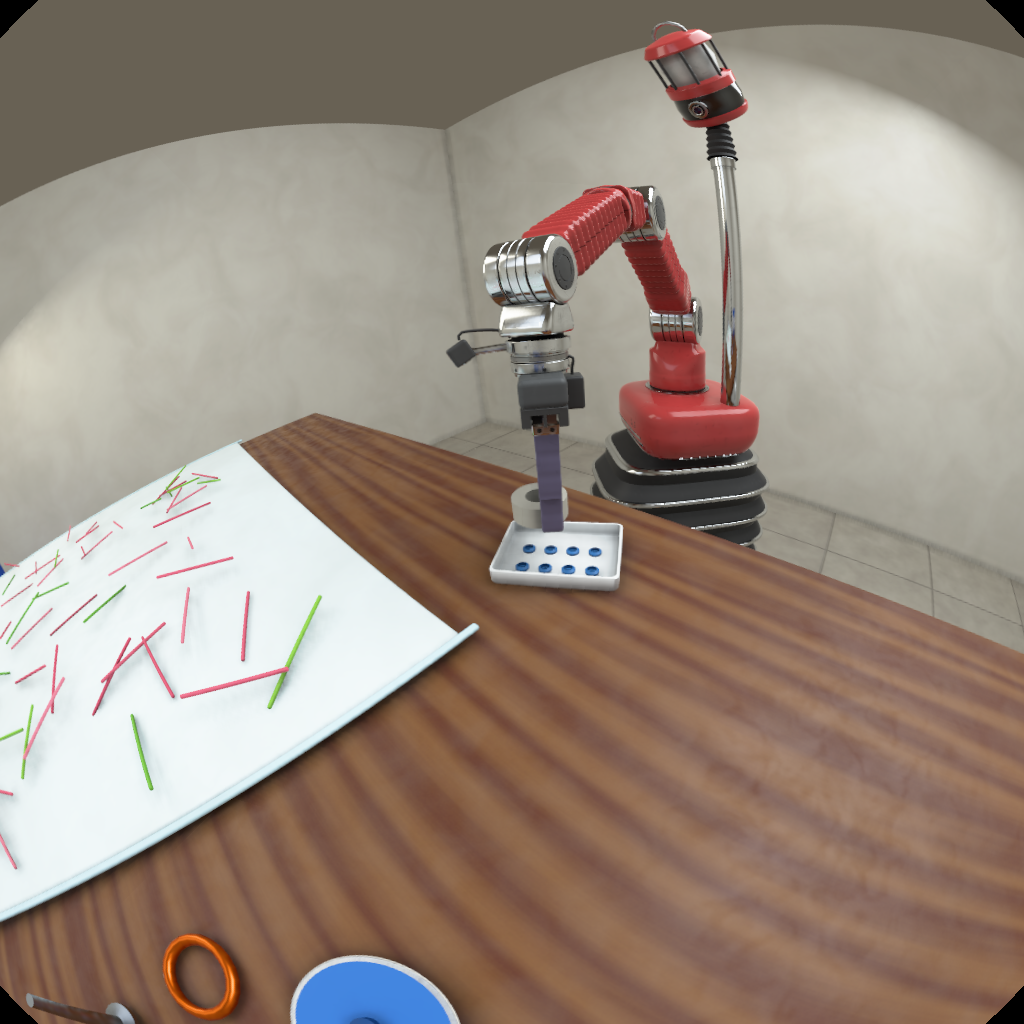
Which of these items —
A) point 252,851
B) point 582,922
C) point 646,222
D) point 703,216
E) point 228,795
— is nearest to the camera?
point 582,922

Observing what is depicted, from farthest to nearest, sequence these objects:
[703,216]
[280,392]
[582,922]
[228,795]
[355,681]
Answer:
[280,392] → [703,216] → [355,681] → [228,795] → [582,922]

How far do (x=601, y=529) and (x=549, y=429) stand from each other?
0.215 meters

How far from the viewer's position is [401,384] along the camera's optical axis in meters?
2.925

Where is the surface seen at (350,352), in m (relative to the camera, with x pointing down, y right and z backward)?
(-1.078, -1.091, -2.561)

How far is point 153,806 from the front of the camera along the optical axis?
0.233 metres

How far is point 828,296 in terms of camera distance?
1387 mm

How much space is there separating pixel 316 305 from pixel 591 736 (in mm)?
2804

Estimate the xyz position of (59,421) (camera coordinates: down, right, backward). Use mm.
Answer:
(-497, -2484, -1298)

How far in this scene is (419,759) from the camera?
1.054 ft

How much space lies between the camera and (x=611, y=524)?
57.1cm

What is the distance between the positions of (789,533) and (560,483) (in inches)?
72.30

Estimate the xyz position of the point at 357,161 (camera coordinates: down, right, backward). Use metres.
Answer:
(-2.389, -1.053, -2.027)

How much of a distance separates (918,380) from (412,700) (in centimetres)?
227.5

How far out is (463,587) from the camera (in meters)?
0.526

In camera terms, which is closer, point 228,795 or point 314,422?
point 228,795

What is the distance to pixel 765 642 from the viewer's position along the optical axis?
376mm

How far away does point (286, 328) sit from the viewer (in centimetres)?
219.0

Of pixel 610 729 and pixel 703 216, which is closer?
pixel 610 729

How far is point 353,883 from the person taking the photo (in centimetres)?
21.7

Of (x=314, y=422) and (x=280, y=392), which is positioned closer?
(x=314, y=422)

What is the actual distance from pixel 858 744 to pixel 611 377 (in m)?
2.541

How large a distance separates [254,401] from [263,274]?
0.800 meters
